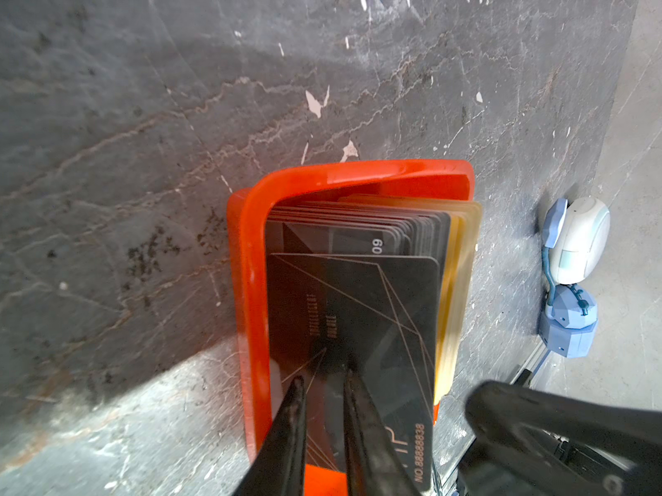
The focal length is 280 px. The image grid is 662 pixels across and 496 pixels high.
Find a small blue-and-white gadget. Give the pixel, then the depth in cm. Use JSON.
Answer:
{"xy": [576, 239], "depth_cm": 33.0}

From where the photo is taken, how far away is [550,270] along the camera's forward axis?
14.25 inches

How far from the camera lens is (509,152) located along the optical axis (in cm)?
21.8

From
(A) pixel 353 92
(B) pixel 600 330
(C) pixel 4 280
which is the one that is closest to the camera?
(C) pixel 4 280

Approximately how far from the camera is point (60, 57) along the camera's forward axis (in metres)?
0.060

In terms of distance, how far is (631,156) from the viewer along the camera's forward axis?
16.89 inches

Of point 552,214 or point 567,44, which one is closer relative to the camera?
point 567,44

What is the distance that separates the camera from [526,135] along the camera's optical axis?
0.231 meters

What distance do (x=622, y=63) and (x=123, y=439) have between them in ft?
2.130

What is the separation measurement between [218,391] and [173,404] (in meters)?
0.016

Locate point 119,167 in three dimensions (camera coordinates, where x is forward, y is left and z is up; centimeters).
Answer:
(7.2, 5.6, 2.0)

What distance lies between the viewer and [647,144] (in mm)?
413

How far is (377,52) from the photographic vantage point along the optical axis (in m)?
0.114

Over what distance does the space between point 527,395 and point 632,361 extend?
664 millimetres

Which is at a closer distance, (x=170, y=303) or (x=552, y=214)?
(x=170, y=303)

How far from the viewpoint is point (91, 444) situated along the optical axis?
8.7 cm

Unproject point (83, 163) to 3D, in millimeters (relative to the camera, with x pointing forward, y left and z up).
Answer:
(68, 62, 20)

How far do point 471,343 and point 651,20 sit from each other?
18.93 inches
